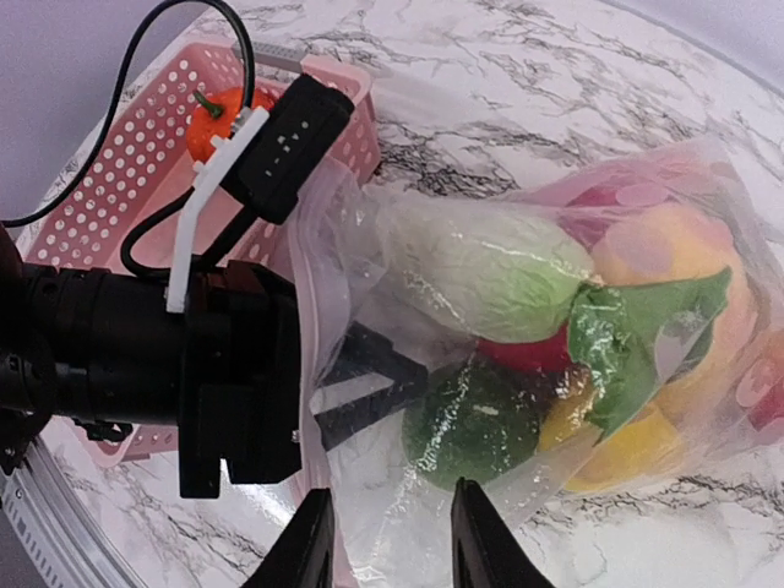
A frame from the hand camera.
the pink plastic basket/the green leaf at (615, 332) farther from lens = The pink plastic basket
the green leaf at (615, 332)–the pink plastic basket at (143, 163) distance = 38 cm
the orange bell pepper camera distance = 30 cm
